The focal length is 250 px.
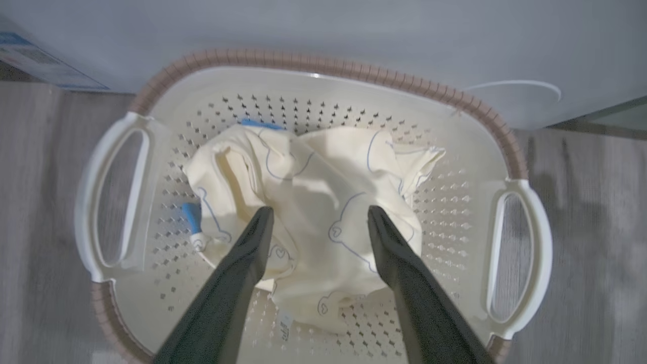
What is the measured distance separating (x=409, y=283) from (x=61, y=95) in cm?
47.6

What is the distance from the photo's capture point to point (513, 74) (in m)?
0.197

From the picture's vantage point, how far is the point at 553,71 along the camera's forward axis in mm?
185

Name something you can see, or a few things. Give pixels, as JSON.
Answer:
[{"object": "bear drawing", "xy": [344, 229]}]

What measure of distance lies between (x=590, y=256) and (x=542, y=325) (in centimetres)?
13.3

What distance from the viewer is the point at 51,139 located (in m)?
0.313

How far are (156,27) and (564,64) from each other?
1.008ft

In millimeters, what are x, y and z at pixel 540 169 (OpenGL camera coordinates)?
(326, 11, -355)

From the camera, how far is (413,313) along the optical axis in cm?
6.1

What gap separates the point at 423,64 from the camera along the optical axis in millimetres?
197

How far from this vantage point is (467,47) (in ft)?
0.555

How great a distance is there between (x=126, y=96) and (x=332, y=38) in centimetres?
30.7

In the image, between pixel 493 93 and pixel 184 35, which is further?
pixel 493 93

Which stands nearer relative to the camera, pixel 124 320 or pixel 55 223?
pixel 124 320

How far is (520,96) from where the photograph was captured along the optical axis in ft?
0.776

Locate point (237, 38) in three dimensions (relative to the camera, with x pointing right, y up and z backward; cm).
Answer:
(-6.4, 10.5, -18.3)

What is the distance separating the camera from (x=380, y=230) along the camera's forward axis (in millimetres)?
86

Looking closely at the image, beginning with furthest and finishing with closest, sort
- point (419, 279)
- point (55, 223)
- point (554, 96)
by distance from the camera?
point (55, 223), point (554, 96), point (419, 279)
